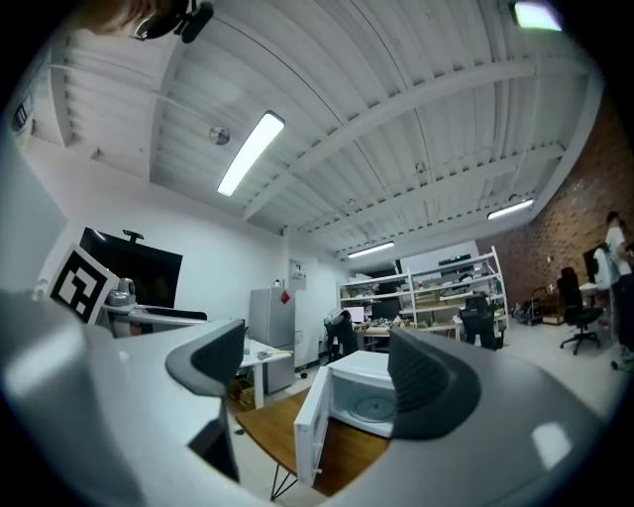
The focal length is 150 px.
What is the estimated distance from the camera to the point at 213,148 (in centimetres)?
144.5

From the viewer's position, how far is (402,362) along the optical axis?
0.194 feet

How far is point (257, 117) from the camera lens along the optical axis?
4.011ft

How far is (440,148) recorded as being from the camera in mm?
1550

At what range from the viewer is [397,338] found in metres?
0.067
